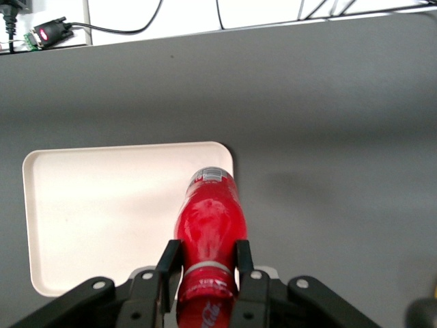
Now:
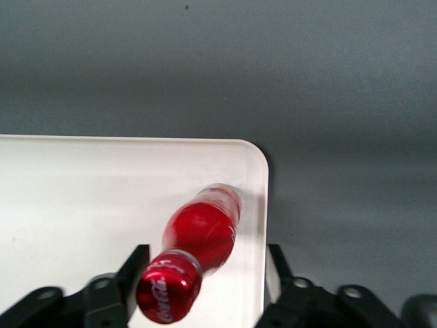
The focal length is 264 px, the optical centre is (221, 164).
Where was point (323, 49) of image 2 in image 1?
[264, 78]
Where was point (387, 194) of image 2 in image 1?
[312, 171]
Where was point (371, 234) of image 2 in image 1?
[304, 198]
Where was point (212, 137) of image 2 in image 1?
[195, 141]
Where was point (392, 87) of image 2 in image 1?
[310, 100]
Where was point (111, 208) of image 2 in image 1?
[131, 193]
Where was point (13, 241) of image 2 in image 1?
[66, 221]
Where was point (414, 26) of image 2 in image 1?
[320, 60]
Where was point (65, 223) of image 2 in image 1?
[101, 206]
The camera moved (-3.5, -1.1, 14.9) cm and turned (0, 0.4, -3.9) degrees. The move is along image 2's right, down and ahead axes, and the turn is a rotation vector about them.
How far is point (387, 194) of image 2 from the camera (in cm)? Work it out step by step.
In image 1: (312, 171)
Lens distortion: small
Corrected for the turn = (312, 171) rotated by (0, -0.4, 3.9) degrees = (309, 177)
Disparity in x = 309 - 387 = -78 px
Pixels from centre = 309 - 221 = 88 px
Depth = (focal length × move right - pixels from centre × move ahead) / disparity = (264 × (-3.5) - 88 × 14.9) / (-78) = (-924 - 1311.2) / (-78) = -2235.2 / (-78) = 28.7 cm
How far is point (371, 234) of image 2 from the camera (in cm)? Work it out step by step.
In image 1: (304, 198)
Lens distortion: small
Corrected for the turn = (304, 198) rotated by (0, -0.4, 3.9) degrees = (299, 203)
Disparity in x = 299 - 371 = -72 px
Pixels from centre = 299 - 221 = 78 px
Depth = (focal length × move right - pixels from centre × move ahead) / disparity = (264 × (-3.5) - 78 × 14.9) / (-72) = (-924 - 1162.2) / (-72) = -2086.2 / (-72) = 29.0 cm
